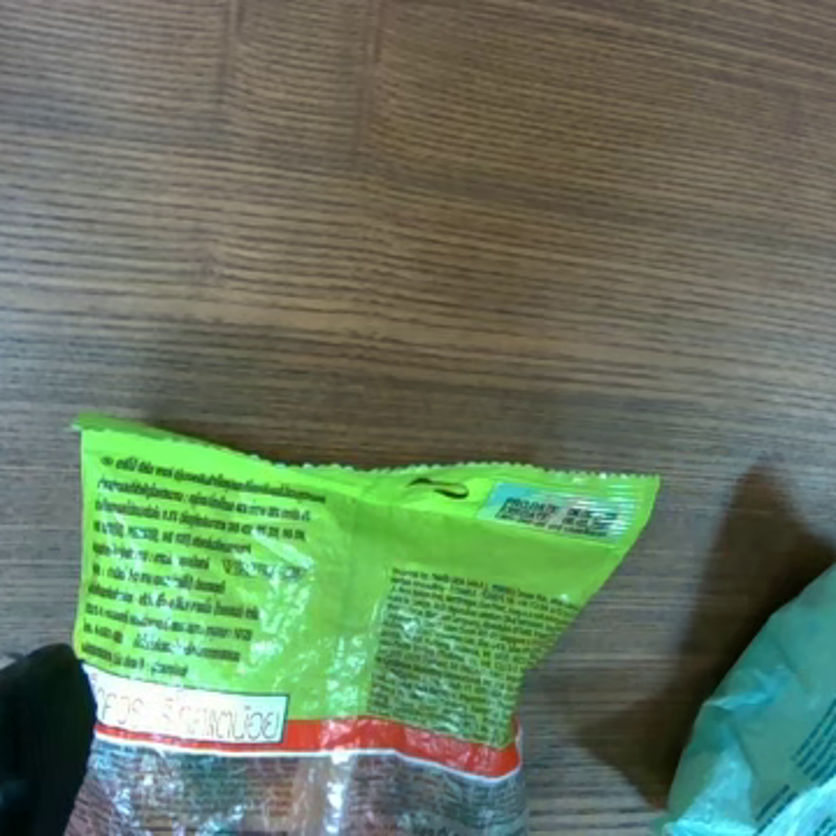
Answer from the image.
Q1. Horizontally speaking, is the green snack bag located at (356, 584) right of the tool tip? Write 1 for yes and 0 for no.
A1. 0

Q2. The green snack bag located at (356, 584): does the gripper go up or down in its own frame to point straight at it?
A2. down

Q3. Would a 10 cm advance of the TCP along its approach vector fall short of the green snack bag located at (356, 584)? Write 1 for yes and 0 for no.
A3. 0

